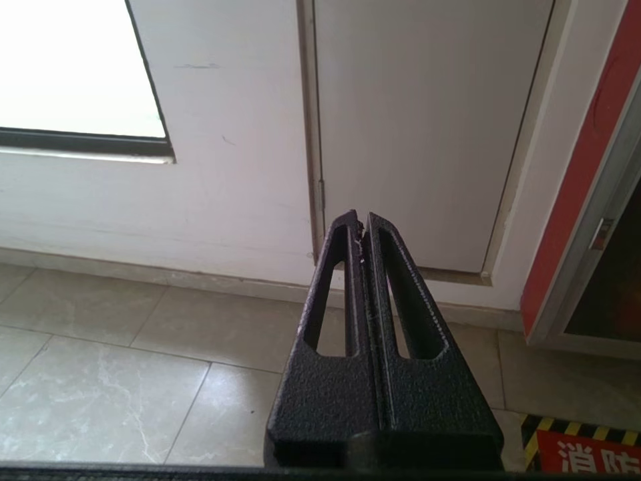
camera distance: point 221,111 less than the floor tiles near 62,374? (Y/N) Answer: Y
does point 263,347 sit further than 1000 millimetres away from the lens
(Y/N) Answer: Y
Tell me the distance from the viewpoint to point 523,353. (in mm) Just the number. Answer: 1327
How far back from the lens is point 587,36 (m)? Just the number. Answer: 0.859
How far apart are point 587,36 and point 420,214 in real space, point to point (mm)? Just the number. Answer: 566
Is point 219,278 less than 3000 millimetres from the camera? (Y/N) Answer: Y
